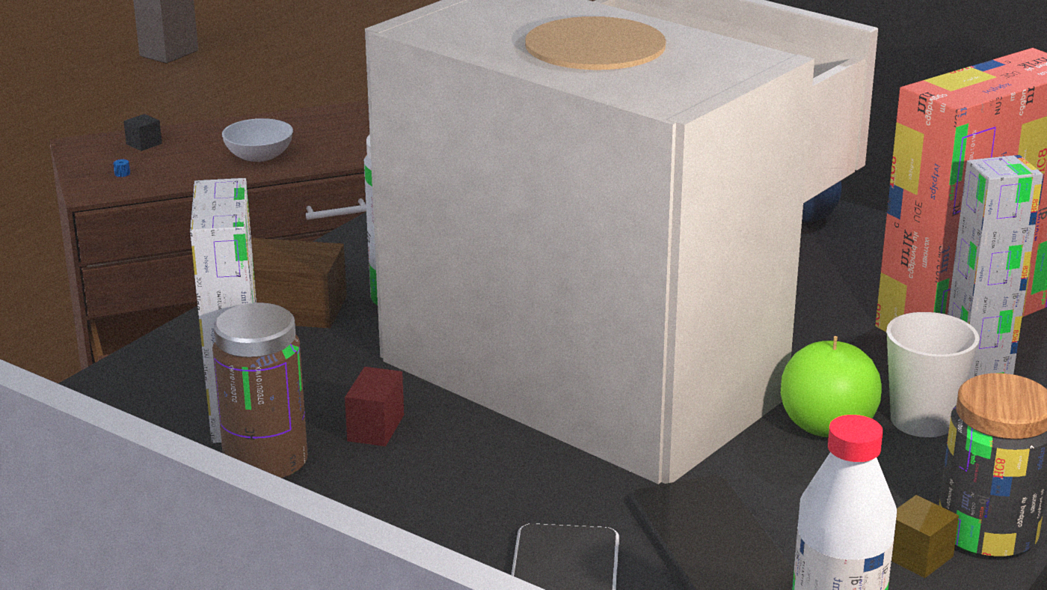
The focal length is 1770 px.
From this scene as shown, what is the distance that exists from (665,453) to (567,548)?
0.116 m

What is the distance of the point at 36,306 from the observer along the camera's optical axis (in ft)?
11.461

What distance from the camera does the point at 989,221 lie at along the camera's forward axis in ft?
4.308

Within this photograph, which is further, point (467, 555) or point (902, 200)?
point (902, 200)

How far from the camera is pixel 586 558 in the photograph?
1.185m

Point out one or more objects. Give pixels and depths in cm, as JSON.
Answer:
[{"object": "cube", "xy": [923, 536], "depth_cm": 116.7}, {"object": "box", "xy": [995, 256], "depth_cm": 132.9}]

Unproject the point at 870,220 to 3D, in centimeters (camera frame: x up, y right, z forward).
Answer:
(7.0, 32.5, 166.4)

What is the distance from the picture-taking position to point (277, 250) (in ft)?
4.917

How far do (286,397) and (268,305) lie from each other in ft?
0.225

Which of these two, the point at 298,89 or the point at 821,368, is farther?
the point at 298,89

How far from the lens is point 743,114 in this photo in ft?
3.933

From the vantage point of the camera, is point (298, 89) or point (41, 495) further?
point (298, 89)

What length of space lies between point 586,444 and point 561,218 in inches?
7.05

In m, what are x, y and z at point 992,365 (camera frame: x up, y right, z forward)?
(-0.054, 0.364, 1.376)

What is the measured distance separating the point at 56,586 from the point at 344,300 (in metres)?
0.471

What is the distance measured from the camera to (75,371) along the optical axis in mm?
3270

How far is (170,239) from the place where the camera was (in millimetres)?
2817

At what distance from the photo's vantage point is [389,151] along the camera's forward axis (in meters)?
1.336
